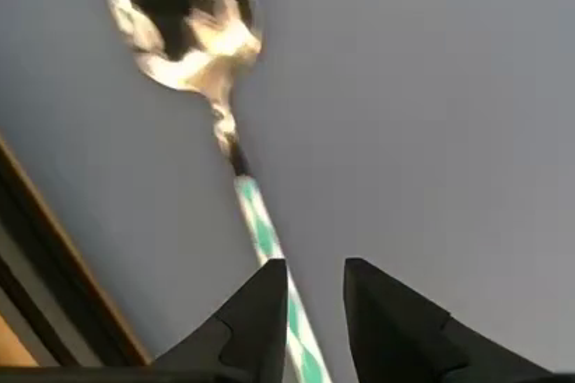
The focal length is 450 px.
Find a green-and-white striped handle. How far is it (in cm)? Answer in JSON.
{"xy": [265, 238], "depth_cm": 14.5}
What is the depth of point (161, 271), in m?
0.148
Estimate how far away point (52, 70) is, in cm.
12.7
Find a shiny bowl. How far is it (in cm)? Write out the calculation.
Pixel: (179, 11)
Edge pixels: (116, 23), (256, 23)
Size in pixels = 256 - 116 = 140 px
Actual size ~ 3.7 cm
Depth = focal length * actual size / size in pixels = 450 * 3.7 / 140 = 11.9 cm
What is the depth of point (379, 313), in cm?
7.8
